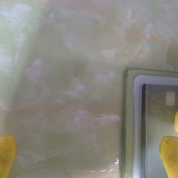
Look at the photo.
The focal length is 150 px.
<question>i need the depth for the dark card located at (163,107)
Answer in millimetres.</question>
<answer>Roughly 120 mm from the viewpoint.</answer>
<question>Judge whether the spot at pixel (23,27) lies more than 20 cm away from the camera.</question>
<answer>No</answer>
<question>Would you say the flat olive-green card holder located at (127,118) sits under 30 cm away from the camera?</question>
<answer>Yes</answer>
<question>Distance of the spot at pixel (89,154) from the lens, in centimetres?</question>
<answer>The depth is 10.6 cm.</answer>
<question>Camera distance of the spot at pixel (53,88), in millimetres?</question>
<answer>100 mm, roughly.</answer>
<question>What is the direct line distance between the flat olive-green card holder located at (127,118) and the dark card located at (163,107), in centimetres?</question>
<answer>roughly 3.4 cm</answer>
